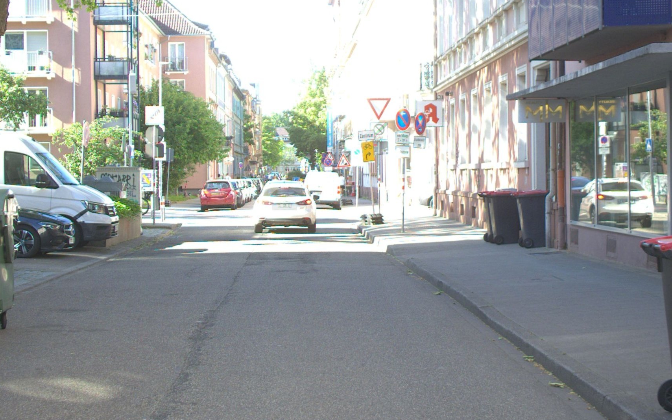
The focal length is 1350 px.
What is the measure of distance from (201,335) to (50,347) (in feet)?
5.20

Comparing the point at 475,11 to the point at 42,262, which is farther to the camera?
the point at 475,11

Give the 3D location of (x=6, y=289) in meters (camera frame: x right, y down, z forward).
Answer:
(-3.24, 0.78, 13.23)

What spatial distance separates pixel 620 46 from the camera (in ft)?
62.0

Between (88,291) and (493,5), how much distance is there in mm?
18030

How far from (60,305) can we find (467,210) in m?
24.4

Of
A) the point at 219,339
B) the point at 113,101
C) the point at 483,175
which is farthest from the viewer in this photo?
the point at 113,101

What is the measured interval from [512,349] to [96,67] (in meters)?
57.5

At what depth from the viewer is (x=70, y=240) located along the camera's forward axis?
26.4 metres

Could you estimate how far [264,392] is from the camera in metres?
9.87

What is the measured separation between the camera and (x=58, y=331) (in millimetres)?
13998

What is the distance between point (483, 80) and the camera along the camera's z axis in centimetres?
3642

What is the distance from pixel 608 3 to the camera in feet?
55.8

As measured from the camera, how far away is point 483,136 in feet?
119

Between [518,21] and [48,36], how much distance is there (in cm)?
4227

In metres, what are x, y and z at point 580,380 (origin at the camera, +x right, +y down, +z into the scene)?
(1.78, 1.23, 9.82)

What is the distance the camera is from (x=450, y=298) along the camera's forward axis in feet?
57.4

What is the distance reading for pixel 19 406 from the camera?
9.26 metres

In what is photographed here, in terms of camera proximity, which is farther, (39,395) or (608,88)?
(608,88)

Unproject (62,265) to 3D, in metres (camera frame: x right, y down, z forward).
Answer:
(-5.05, 1.02, 24.81)

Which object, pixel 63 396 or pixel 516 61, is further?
pixel 516 61

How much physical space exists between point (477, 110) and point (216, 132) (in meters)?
40.2

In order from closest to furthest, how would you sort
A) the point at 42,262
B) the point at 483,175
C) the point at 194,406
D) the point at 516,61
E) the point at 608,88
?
1. the point at 194,406
2. the point at 608,88
3. the point at 42,262
4. the point at 516,61
5. the point at 483,175
